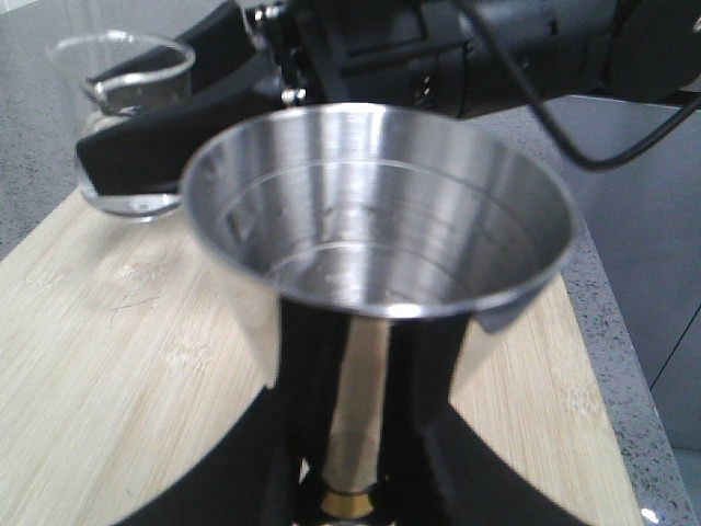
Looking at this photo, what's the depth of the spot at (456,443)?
81 millimeters.
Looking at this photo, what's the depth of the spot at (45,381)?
208 millimeters.
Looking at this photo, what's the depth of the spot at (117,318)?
237 millimeters.
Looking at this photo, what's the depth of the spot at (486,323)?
66 millimeters.
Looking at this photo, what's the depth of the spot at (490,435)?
203 millimeters.
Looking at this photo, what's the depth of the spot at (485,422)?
208 millimeters.
